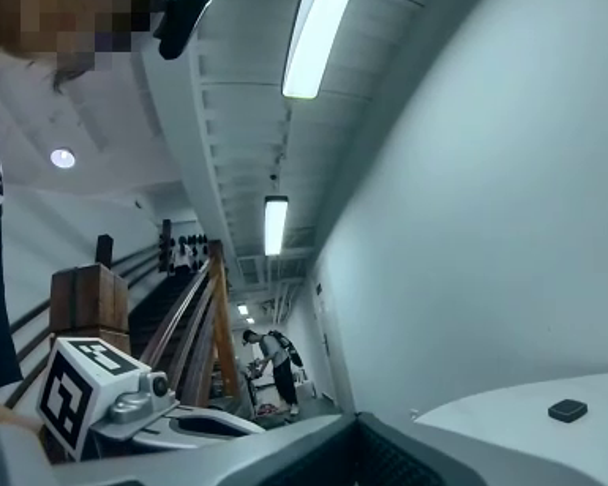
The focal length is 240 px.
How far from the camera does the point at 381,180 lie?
1625mm

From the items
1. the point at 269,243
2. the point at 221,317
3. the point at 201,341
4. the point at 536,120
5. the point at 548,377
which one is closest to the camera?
the point at 548,377

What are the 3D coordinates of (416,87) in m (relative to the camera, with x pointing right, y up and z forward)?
(0.572, 0.905, 1.176)

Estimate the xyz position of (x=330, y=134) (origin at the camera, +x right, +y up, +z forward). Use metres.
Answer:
(0.205, 0.947, 2.065)

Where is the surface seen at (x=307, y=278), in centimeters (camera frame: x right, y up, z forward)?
(4.8, -63.4, 431.4)

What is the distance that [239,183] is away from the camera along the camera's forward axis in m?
2.52

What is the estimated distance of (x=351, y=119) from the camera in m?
1.92

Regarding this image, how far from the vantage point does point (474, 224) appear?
0.84m

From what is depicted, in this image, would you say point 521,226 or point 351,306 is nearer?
point 521,226

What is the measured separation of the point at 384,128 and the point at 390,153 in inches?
8.46

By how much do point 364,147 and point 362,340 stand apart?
1705mm

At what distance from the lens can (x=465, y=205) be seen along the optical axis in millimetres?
892

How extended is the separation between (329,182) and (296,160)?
535mm

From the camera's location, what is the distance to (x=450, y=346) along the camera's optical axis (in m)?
0.95

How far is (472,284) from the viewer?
84.2 cm

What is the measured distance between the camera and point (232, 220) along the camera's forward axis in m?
3.10

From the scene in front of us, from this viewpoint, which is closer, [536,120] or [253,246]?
[536,120]

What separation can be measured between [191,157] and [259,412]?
102.52 inches

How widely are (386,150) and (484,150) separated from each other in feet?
2.67

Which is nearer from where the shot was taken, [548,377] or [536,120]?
[548,377]

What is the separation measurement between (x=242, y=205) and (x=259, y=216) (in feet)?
1.08

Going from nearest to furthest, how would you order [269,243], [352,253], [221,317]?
[352,253]
[221,317]
[269,243]

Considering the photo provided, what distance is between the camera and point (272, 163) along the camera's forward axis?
2348mm
